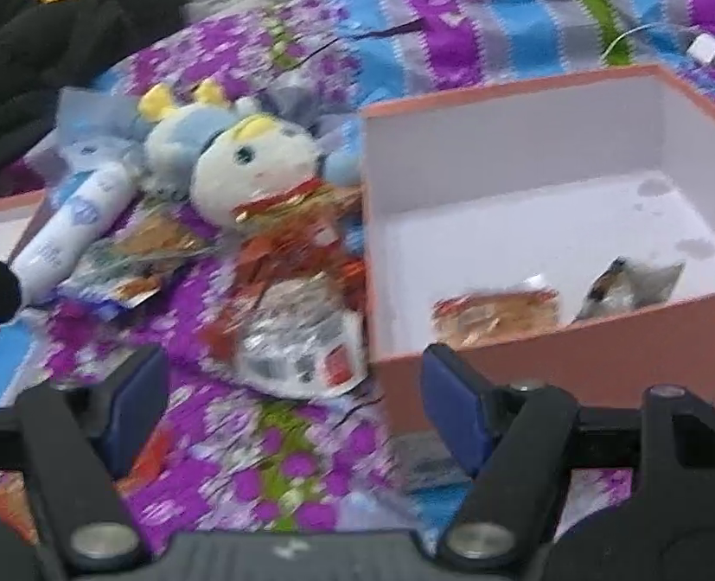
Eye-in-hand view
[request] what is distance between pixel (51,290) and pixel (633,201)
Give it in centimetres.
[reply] 59.4
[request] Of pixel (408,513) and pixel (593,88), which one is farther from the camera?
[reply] pixel (593,88)
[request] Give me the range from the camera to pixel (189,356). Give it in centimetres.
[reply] 51.0
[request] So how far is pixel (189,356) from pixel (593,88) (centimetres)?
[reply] 45.2
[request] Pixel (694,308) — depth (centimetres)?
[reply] 30.7
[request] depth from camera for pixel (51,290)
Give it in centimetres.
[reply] 60.8
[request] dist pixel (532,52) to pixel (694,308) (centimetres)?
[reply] 64.3
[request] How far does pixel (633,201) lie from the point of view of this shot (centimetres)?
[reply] 59.5
